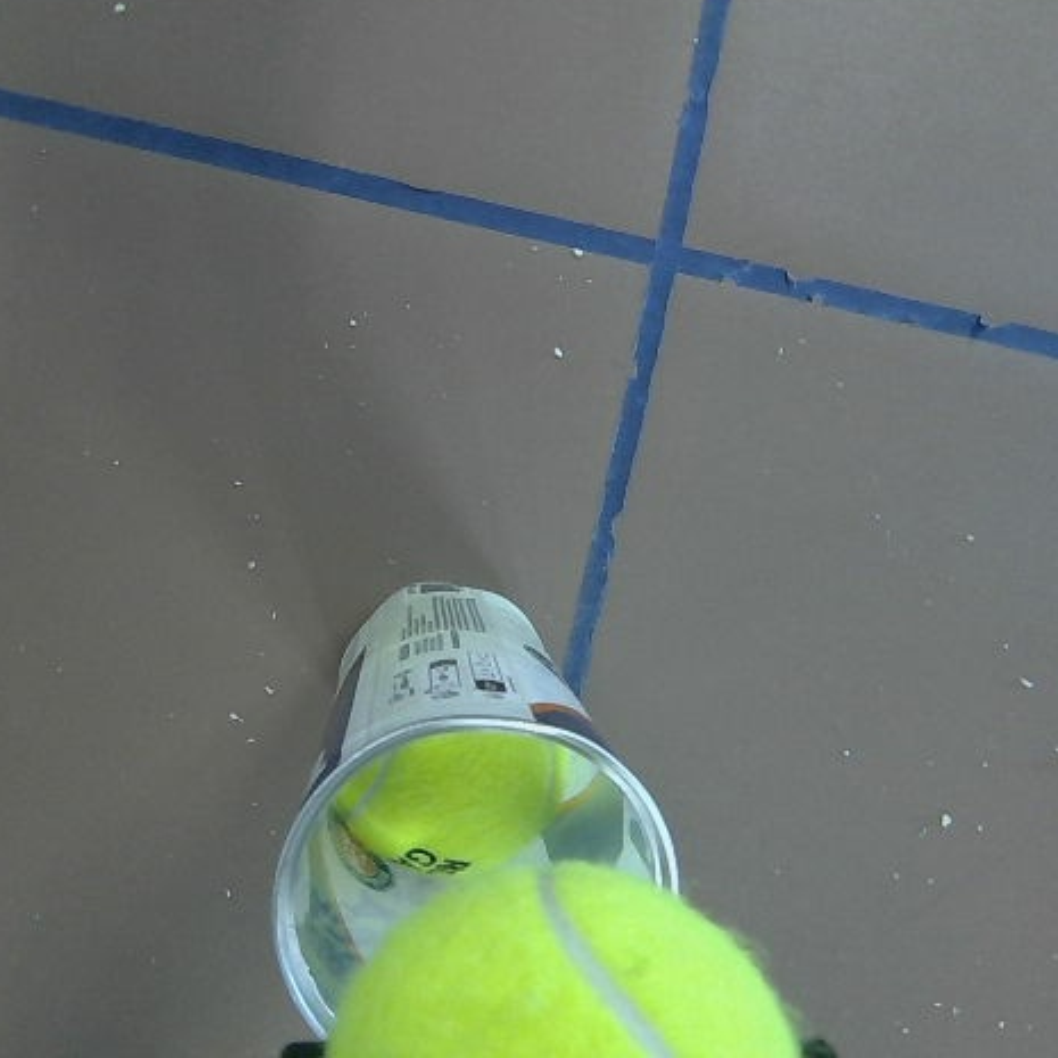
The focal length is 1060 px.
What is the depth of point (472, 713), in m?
0.212
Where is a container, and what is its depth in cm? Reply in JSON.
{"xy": [440, 672], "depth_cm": 24.9}
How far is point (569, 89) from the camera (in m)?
0.393
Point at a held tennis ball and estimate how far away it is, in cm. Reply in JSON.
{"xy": [563, 970], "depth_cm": 14.6}
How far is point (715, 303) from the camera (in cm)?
40.3
